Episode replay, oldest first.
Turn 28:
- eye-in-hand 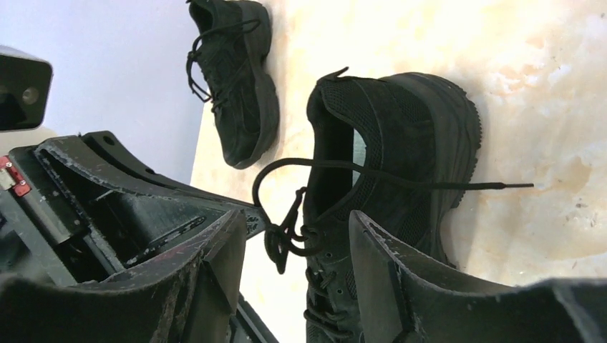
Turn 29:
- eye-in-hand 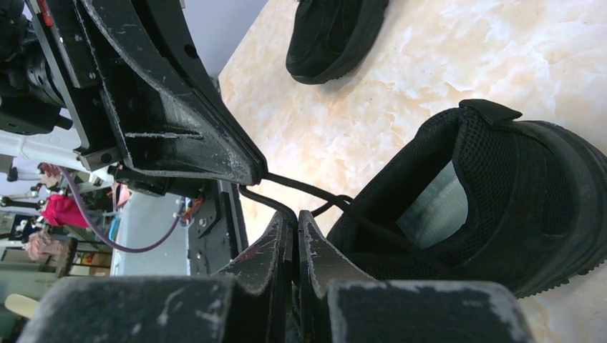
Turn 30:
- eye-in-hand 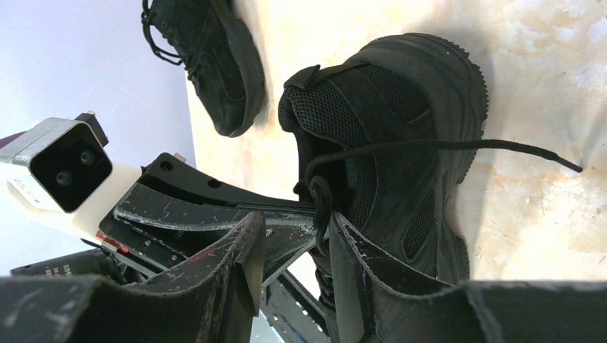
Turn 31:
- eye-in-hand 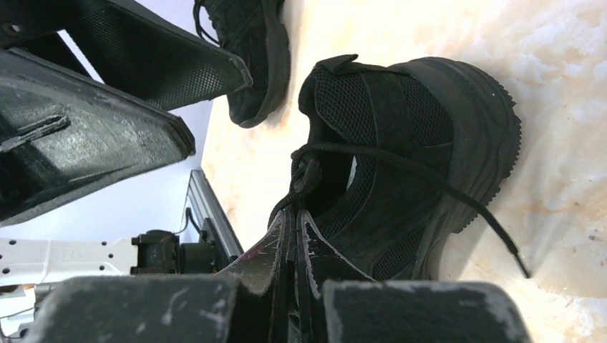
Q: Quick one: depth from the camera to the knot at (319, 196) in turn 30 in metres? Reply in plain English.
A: 0.165 m, roughly.
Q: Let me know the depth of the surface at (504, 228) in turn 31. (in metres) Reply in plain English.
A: Maybe 0.179 m.
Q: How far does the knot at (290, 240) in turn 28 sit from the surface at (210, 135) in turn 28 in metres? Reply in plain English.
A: 0.512 m
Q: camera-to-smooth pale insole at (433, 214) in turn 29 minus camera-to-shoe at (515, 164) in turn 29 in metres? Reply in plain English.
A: The smooth pale insole at (433, 214) in turn 29 is 0.074 m farther back.
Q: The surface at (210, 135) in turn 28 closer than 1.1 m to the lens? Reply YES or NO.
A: YES
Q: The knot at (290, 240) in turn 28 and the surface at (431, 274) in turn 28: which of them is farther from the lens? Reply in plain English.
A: The more distant is the knot at (290, 240) in turn 28.
